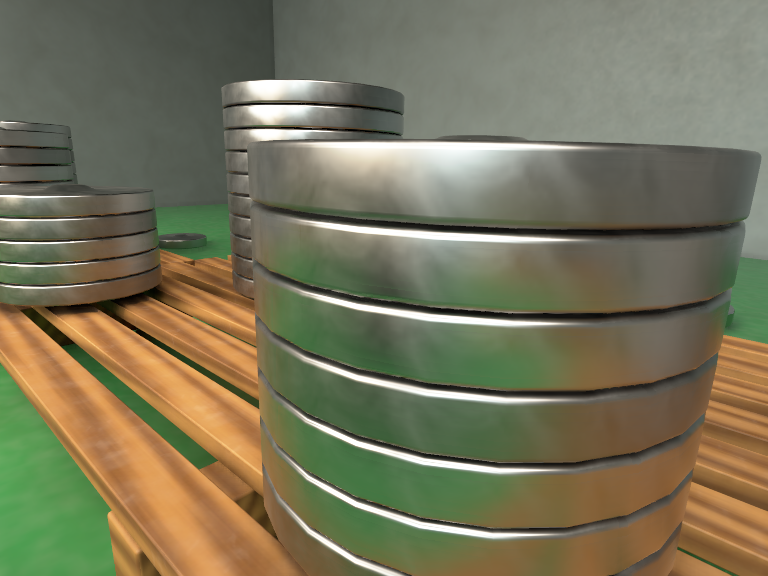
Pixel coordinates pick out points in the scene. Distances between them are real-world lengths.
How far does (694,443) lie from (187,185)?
5698mm

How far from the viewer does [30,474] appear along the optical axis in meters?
0.836

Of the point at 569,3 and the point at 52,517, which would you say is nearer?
the point at 52,517

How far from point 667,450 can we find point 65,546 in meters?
0.782

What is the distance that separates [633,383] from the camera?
0.317 meters

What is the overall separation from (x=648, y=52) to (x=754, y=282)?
5.799 ft

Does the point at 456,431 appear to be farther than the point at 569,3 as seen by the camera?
No

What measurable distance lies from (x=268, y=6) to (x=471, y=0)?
9.295 feet

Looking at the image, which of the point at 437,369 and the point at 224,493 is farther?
the point at 224,493

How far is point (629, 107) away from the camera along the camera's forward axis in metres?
3.362

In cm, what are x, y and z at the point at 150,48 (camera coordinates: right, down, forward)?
(-234.9, -240.9, 483.1)

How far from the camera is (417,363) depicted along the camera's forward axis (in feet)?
1.027

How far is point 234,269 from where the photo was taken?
1.290 m

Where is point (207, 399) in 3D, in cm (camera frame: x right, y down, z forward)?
(-28.3, 17.9, 77.1)

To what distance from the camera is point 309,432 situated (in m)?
0.376

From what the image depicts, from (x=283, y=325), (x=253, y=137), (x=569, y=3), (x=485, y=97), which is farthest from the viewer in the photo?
(x=485, y=97)

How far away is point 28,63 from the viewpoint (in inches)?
163.30

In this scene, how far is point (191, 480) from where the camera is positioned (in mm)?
578

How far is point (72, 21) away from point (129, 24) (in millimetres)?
499

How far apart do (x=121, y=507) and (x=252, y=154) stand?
429 mm

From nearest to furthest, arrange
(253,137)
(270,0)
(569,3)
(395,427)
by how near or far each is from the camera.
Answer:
(395,427), (253,137), (569,3), (270,0)

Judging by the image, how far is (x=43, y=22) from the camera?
417.0 cm

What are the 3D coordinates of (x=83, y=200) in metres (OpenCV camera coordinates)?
(-0.697, -0.203, 1.113)
